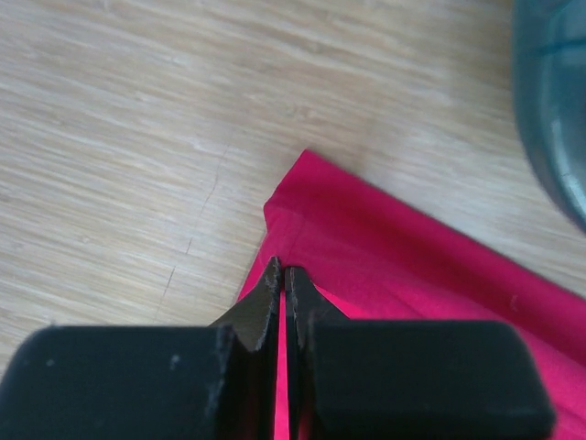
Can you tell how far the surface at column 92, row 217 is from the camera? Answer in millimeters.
approximately 235 millimetres
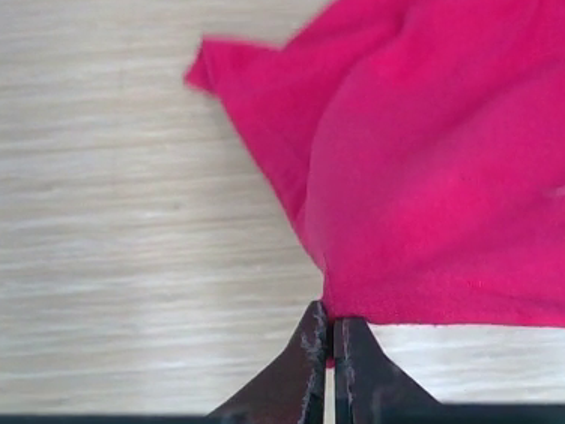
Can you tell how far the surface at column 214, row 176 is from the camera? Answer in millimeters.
approximately 460 millimetres
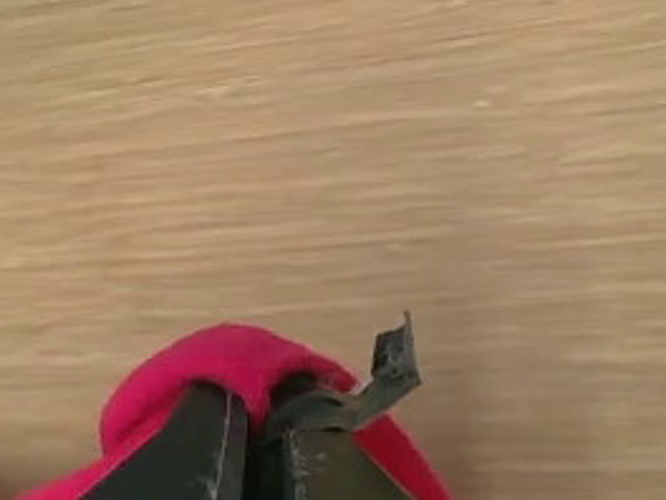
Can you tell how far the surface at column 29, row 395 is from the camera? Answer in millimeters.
approximately 365 millimetres
